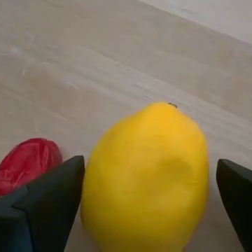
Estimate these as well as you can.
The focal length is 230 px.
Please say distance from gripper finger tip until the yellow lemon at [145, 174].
about 3 centimeters
